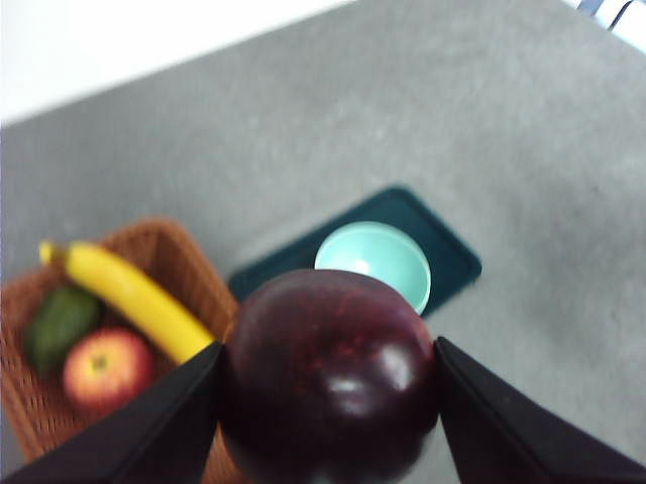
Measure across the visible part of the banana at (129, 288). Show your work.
Physical size ≈ 4.5 cm
Endpoints: (114, 309), (143, 271)
Size in the image = √((143 - 114)² + (309 - 271)²) = 48 px
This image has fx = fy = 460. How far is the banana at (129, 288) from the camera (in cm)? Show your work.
Depth = focal length × physical size / size in the image = 460 × 4.5 / 48 = 43.1 cm
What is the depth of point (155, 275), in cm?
49.4
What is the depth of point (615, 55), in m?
0.81
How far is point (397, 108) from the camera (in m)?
0.68
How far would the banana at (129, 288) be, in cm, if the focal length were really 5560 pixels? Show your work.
Depth = focal length × physical size / size in the image = 5560 × 4.5 / 48 = 521.2 cm
